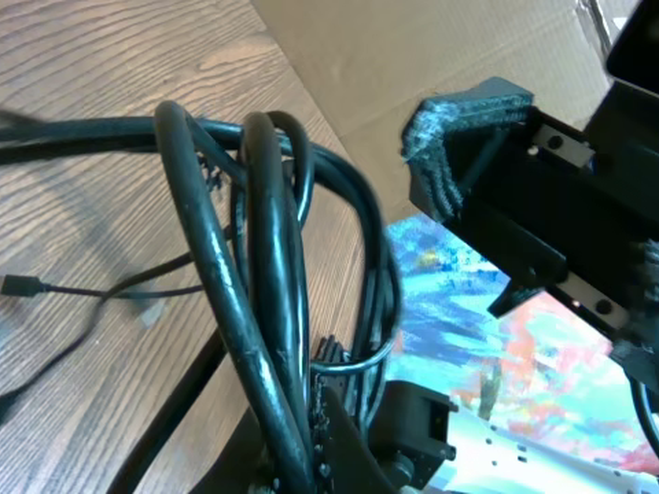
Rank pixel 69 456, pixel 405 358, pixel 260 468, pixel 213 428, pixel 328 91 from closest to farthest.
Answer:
pixel 260 468 → pixel 69 456 → pixel 213 428 → pixel 328 91 → pixel 405 358

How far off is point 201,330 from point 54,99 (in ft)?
0.819

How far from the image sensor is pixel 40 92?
37.2 cm

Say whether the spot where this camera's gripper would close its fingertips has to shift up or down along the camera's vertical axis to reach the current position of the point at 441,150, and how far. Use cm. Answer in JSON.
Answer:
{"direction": "up", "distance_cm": 6.9}

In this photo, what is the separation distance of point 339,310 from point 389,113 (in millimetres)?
377

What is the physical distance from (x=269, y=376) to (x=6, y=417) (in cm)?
30.5

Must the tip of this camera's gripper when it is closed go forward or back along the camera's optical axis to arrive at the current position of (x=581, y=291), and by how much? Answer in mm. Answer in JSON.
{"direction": "forward", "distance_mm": 91}

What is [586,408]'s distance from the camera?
1.153 m

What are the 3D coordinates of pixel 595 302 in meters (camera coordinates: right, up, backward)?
(0.106, -0.022, -0.184)

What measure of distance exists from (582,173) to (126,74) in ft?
1.475

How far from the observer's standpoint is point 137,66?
48.0cm

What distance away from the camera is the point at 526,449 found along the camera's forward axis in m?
0.403

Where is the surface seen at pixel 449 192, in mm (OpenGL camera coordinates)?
(51, 23, -193)

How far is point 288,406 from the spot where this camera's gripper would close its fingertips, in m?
0.025

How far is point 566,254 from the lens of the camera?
190 millimetres

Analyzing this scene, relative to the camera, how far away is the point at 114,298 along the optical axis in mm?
369

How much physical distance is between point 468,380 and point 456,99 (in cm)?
114.6

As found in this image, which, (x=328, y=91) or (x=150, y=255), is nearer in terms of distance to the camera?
(x=150, y=255)

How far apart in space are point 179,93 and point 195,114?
0.030m

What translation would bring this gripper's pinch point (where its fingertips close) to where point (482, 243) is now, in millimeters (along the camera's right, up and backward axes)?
(74, 35, -108)

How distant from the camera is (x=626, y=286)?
17.8 cm

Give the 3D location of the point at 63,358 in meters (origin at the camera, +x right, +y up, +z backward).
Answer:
(-0.197, -0.083, -0.319)

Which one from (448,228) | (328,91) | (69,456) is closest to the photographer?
(448,228)

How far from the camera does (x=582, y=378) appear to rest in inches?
43.24

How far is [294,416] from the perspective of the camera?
72 millimetres

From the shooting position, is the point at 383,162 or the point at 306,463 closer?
the point at 306,463

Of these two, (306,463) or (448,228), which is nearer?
(306,463)
